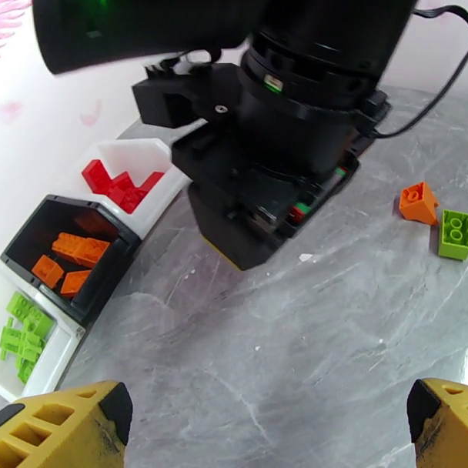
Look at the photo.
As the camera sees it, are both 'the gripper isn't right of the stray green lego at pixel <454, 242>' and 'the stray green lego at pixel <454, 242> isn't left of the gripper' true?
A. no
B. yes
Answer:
B
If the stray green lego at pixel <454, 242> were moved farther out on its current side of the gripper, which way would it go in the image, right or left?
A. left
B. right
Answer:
B
